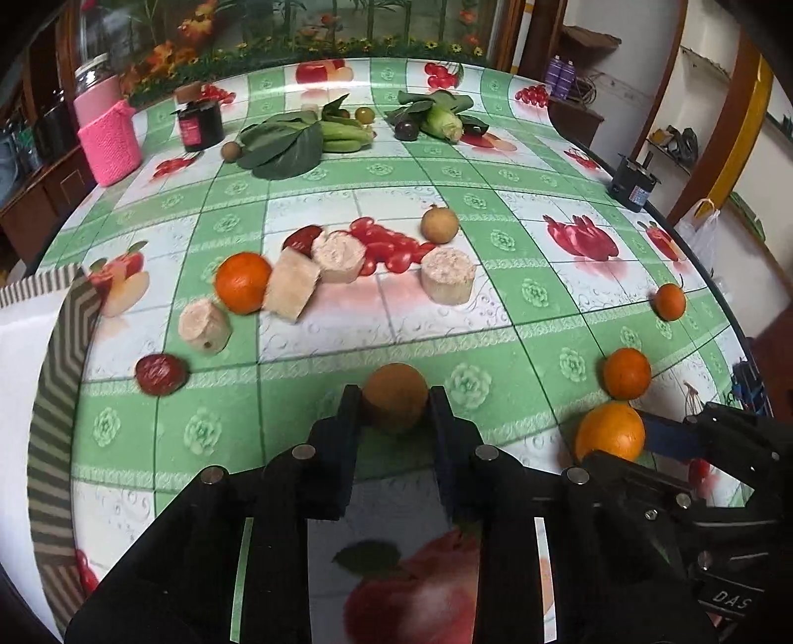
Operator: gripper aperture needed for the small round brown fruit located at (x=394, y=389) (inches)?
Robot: around 1 inch
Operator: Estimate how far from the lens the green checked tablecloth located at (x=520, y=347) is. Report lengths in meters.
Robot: around 0.16 meters
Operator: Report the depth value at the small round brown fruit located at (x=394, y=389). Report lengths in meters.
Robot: around 0.11 meters
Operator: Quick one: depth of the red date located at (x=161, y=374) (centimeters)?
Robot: around 11 centimeters
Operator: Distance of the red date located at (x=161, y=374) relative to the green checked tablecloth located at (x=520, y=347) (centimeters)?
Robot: around 18 centimeters
